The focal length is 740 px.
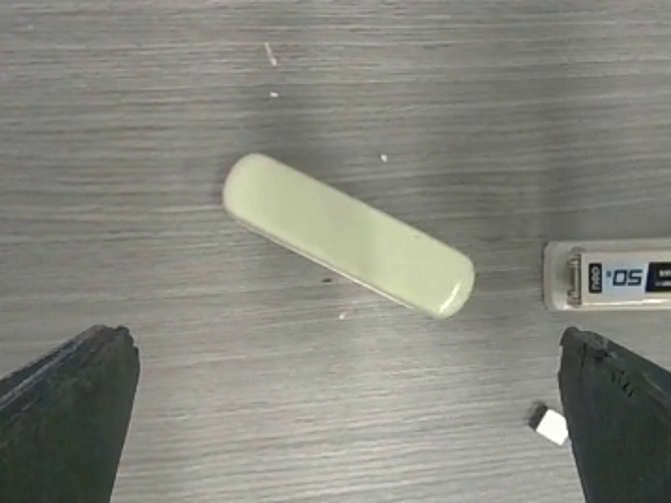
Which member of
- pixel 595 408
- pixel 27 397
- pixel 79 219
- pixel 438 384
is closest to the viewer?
pixel 27 397

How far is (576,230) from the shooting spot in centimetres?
34.1

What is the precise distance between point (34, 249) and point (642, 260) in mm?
256

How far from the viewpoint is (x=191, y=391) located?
32.2cm

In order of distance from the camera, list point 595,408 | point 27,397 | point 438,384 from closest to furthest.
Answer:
point 27,397
point 595,408
point 438,384

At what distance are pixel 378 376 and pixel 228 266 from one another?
8.3 cm

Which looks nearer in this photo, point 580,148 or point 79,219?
point 79,219

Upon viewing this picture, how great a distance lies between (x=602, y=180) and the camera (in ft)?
1.12

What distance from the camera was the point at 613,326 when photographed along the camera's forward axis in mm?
345

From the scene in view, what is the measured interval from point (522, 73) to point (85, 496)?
0.28m

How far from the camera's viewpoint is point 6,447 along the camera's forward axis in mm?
95

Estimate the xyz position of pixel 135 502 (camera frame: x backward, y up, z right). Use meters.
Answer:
(-0.320, -0.109, -0.087)

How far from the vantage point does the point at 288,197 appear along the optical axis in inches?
11.17

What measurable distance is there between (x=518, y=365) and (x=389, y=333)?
6.3cm

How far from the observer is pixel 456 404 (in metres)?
0.34

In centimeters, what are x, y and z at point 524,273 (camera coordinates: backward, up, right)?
(-33.9, -1.0, 8.8)

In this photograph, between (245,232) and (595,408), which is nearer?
(595,408)

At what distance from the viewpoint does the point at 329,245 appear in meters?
0.28

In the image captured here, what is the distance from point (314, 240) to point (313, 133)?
0.210ft

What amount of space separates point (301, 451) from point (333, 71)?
0.17 metres

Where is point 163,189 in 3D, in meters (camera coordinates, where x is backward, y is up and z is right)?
(-0.318, 0.026, -0.074)

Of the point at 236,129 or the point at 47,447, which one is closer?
the point at 47,447

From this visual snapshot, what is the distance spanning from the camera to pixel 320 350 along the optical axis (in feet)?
1.08
